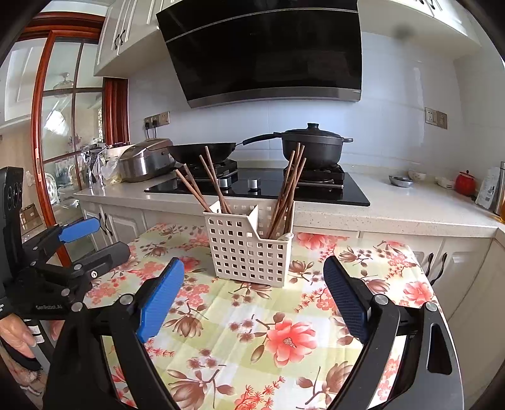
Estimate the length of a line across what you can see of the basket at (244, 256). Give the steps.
Physical span ≈ 16.2 cm
Opposite edges: (245, 281), (248, 198)
Apparent span = √((248 − 245)² + (281 − 198)²) = 83 px
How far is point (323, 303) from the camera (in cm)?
29.8
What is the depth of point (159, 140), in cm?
97.5
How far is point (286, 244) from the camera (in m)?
0.304
